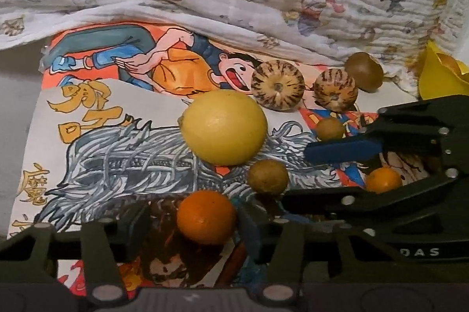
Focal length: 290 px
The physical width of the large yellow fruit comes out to two inches.
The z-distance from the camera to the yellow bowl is fourteen inches.
